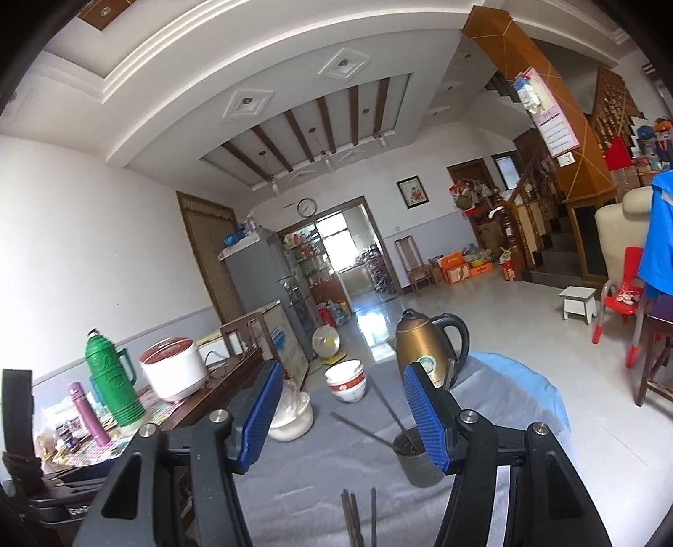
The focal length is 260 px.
<question>Point to any cup. Don't guess: give "can't see it" if it isn't shown.</question>
<answer><414, 457></answer>
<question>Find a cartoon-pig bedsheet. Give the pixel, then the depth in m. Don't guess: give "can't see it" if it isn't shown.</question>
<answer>can't see it</answer>
<question>Estimate the camera's range to the spot at pixel <352, 449>.</question>
<answer>Depth: 0.54m.</answer>
